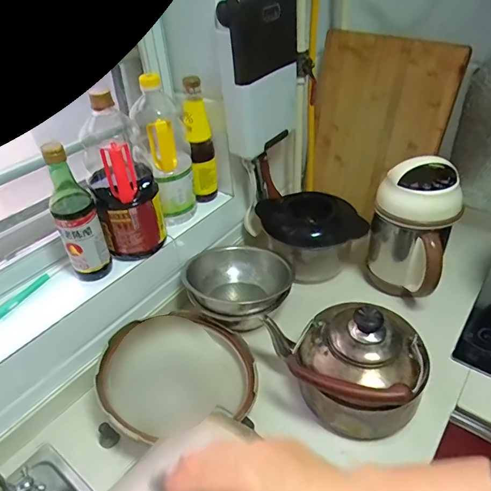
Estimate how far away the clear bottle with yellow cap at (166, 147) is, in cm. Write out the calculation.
Opposite edges: (141, 75), (189, 218)
True size: about 29.8 cm
Size in the image = sqrt((189 - 141)^2 + (218 - 75)^2) = 151 px
Focal length: about 400 px
Depth = focal length * true size / size in the image = 400 * 29.8 / 151 = 78.9 cm
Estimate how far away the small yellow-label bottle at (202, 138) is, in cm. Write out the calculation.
Opposite edges: (189, 76), (209, 201)
True size: about 27.1 cm
Size in the image = sqrt((209 - 189)^2 + (201 - 76)^2) = 127 px
Depth = focal length * true size / size in the image = 400 * 27.1 / 127 = 85.4 cm
